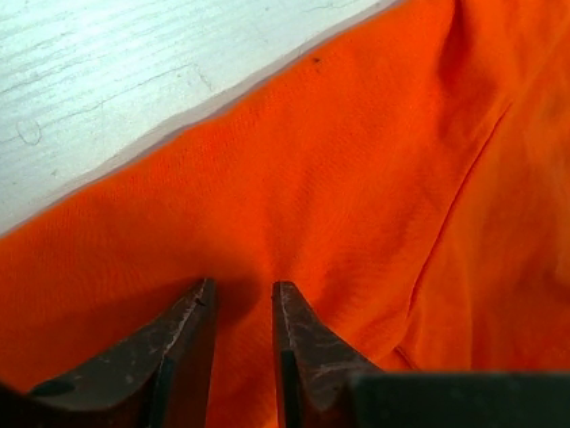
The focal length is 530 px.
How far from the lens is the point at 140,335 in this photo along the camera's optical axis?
10.0 cm

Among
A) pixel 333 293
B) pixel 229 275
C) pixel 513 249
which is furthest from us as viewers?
pixel 513 249

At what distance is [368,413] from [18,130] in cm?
11.0

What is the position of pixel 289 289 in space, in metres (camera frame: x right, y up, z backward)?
(0.001, -0.019, -0.134)

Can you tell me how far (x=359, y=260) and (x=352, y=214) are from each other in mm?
16

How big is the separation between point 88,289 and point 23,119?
0.04 m

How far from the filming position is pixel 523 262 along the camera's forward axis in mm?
225

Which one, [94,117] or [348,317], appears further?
[348,317]

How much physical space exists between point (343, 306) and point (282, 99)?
0.07 metres

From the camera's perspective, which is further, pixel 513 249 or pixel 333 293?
pixel 513 249

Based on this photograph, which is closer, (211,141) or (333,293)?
(211,141)

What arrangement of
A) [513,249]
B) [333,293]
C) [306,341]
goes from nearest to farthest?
[306,341] < [333,293] < [513,249]

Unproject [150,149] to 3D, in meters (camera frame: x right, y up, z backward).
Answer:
(-0.034, 0.016, -0.136)

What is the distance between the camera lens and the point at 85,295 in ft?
0.42

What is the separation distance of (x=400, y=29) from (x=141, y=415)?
14.0 cm

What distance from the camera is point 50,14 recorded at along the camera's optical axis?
0.12 meters

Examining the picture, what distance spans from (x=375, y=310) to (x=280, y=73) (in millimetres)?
82

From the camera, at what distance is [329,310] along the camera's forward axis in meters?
0.17

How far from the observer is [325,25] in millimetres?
160

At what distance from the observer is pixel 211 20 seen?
0.14 meters

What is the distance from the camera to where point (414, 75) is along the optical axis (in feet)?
0.57

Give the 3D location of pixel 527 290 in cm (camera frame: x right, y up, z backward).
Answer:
(10.3, -3.3, -22.9)

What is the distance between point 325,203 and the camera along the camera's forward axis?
16.4 cm
